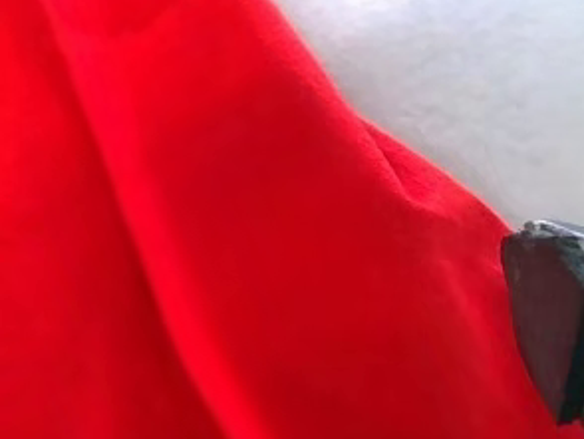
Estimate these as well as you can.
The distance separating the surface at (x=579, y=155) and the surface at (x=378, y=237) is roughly 2.6 inches.
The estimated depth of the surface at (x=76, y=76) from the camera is 6.9 inches.
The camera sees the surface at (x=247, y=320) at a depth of 5.6 inches.
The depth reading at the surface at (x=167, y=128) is 6.5 inches.
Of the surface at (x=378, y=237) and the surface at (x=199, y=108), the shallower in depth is the surface at (x=378, y=237).
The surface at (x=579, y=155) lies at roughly 7.2 inches from the camera.
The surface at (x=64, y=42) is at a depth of 7.1 inches.
